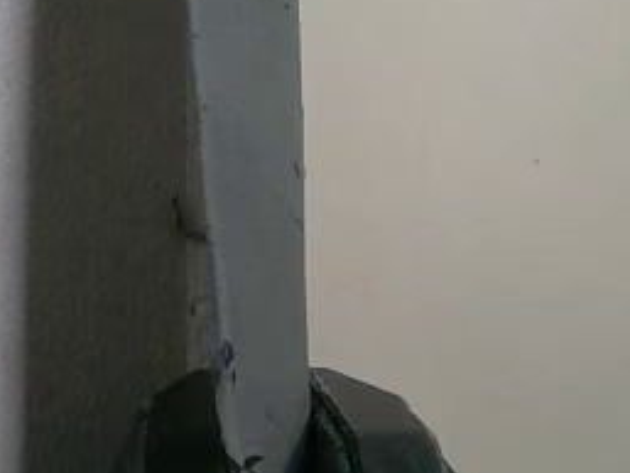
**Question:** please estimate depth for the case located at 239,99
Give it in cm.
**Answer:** 9.2 cm.

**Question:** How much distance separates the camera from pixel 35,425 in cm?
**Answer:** 9.5 cm.

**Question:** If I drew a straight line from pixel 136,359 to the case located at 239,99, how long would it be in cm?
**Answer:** 2.8 cm.

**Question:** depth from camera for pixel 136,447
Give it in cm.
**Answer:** 7.4 cm.

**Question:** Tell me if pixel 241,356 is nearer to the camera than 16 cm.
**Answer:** Yes.

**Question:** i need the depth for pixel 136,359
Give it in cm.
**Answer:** 9.8 cm.

